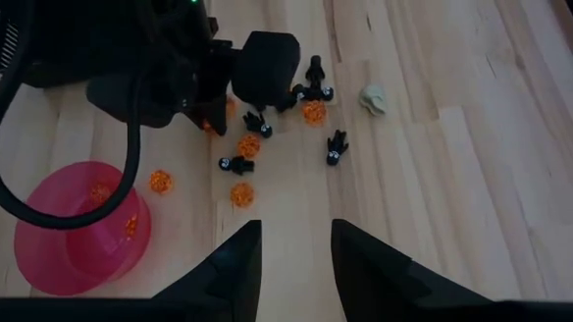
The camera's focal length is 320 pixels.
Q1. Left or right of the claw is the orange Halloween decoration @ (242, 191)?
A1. Aligning the TCP with the orange Halloween decoration @ (242, 191) requires a shift to the left.

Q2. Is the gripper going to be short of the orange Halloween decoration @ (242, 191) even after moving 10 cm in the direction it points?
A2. Yes

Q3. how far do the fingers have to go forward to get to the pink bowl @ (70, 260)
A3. In the pointing direction, the distance still to close between the jaws and the pink bowl @ (70, 260) is 16.9 cm.

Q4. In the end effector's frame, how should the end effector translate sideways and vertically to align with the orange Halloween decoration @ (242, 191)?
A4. In the gripper's frame, pointing the fingers straight at the orange Halloween decoration @ (242, 191) calls for a shift of 3.2 cm to the left and 6.7 cm down.

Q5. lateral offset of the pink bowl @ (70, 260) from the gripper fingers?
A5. The horizontal offset in the image from the tool tip to the pink bowl @ (70, 260) is 20.2 cm to the left.

